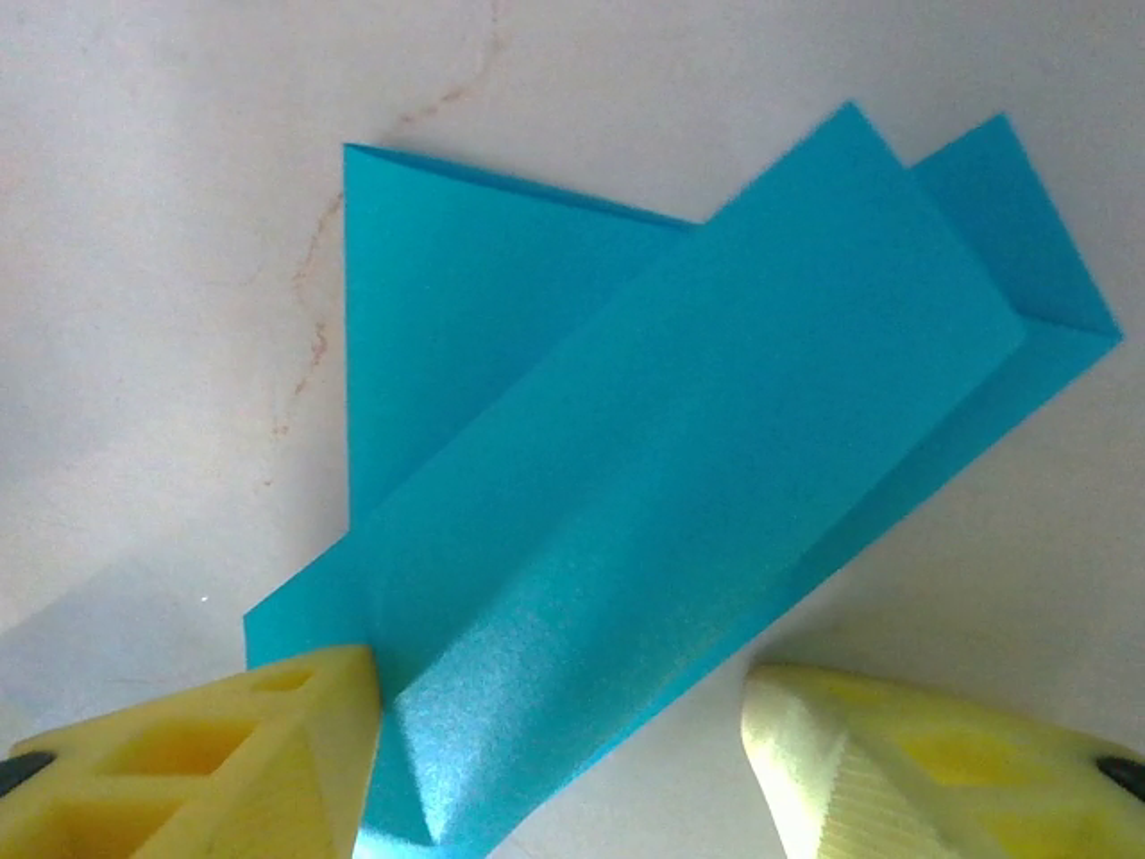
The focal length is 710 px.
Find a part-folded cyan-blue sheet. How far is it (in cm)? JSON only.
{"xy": [634, 425], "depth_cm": 6.6}
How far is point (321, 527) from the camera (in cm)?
11.1
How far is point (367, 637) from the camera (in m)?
0.09
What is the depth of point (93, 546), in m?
0.15
